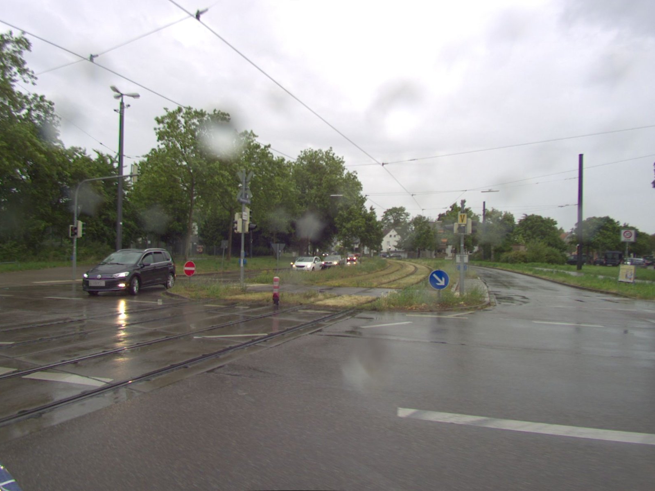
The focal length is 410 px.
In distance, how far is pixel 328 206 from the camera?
181 feet

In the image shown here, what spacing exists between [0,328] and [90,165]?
31.6 meters

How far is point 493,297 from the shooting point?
45.1 feet

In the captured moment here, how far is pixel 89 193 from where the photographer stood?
107 feet

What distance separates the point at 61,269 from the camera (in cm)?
2738

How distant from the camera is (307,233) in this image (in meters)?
59.9

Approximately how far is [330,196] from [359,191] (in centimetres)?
734

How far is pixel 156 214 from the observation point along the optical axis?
4624cm

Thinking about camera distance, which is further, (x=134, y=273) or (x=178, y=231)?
(x=178, y=231)

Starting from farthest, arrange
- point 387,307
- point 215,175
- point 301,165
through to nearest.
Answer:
1. point 301,165
2. point 215,175
3. point 387,307

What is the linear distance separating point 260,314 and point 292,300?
169 cm

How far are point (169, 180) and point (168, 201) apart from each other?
1251cm

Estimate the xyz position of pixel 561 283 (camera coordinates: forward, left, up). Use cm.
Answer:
(2660, -1452, -229)

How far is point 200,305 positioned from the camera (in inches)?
489

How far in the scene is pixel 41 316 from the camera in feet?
31.0

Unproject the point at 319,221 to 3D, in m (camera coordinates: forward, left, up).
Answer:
(62.95, 1.30, 3.63)

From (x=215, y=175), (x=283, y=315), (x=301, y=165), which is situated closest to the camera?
(x=283, y=315)

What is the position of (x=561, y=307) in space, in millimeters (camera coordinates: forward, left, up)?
(14419, -7841, -2023)

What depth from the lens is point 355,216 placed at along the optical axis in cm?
3546

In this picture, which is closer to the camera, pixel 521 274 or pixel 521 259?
pixel 521 274

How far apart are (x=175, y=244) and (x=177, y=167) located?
18.6m

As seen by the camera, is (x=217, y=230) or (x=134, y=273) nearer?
(x=134, y=273)

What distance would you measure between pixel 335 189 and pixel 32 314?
46.5m
